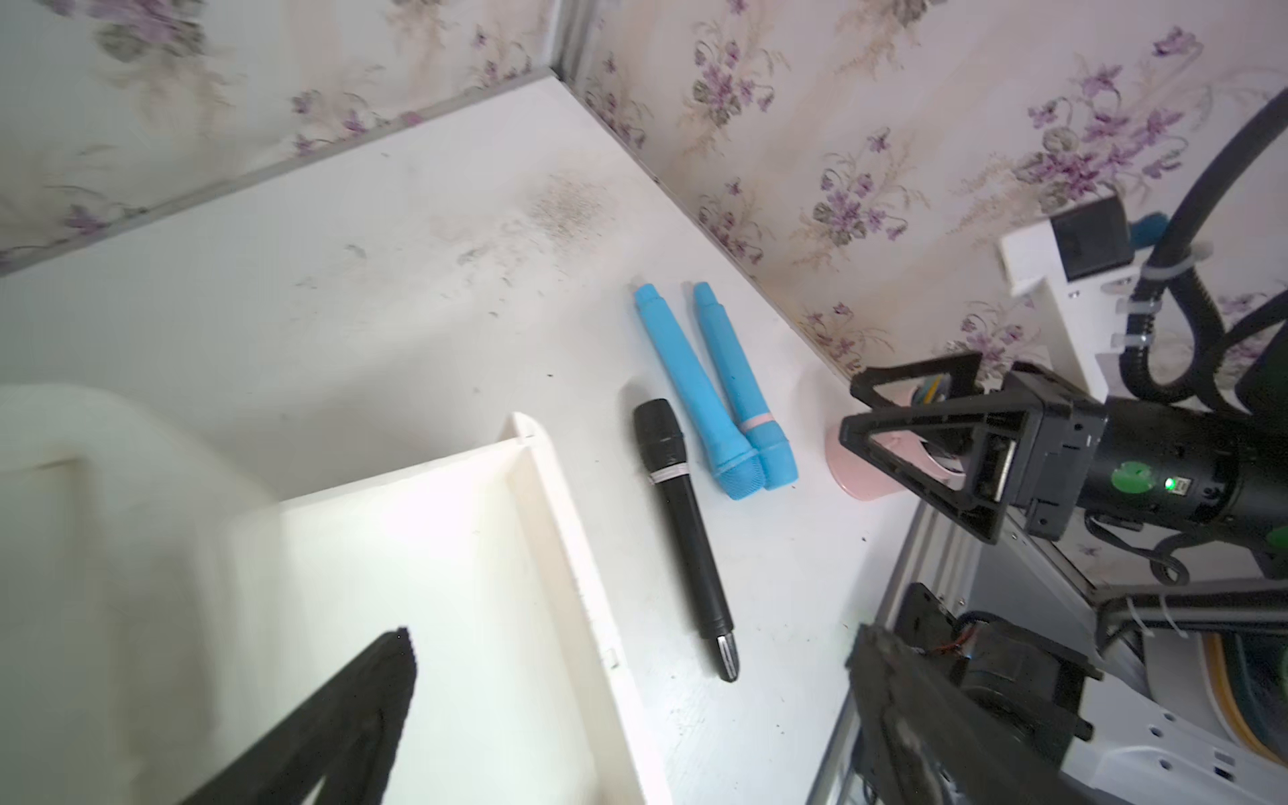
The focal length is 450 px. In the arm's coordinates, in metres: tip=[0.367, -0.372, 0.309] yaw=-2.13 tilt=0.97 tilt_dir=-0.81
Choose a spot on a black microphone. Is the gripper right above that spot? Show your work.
Black microphone: at (686, 537)
Going straight down, the gripper lands at: (502, 639)
Error right in the picture ≈ 0.152 m
Error up in the picture ≈ 0.077 m
Picture right, in the arm's axes = (cos(yaw), sin(yaw)) = (cos(-2.13), sin(-2.13)) = (-0.531, -0.848)
Picture up, in the arm's axes = (-sin(yaw), cos(yaw)) = (0.848, -0.531)
Move = error right * picture right + error up * picture up = 0.152 * (-0.531, -0.848) + 0.077 * (0.848, -0.531) = (-0.015, -0.170) m
Target = tip + move = (0.367, -0.372) + (-0.015, -0.170) = (0.352, -0.542) m
Length of the move = sqrt((-0.015)^2 + (-0.170)^2) = 0.171 m
Lined up (within 0.02 m)? 0.171 >= 0.02, so no
